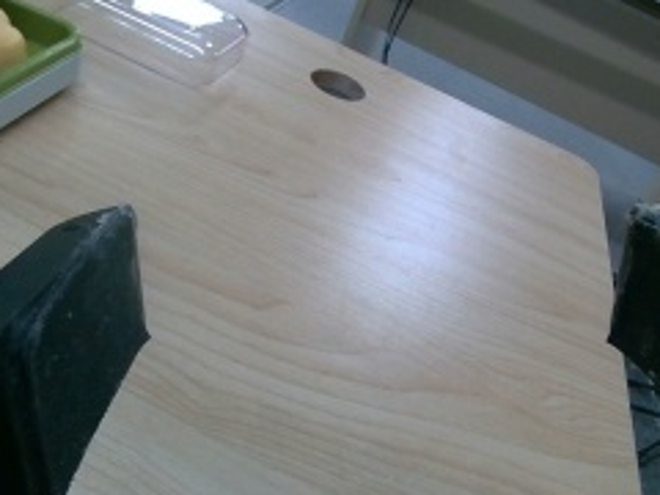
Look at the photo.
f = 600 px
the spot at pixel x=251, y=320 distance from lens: 28.9 cm
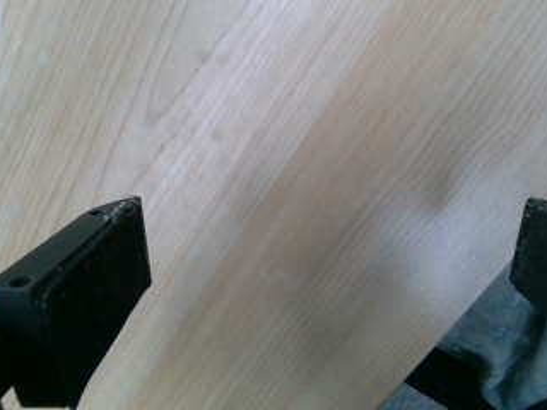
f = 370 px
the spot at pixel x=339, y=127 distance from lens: 11.9 cm
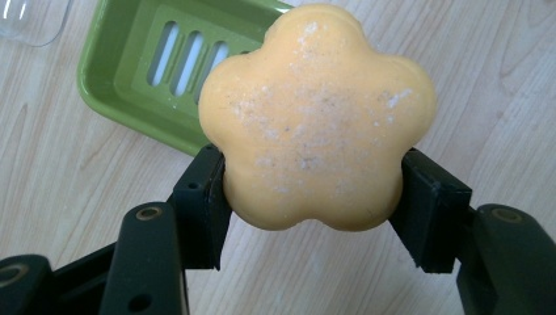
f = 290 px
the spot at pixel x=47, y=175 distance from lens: 20.6 cm
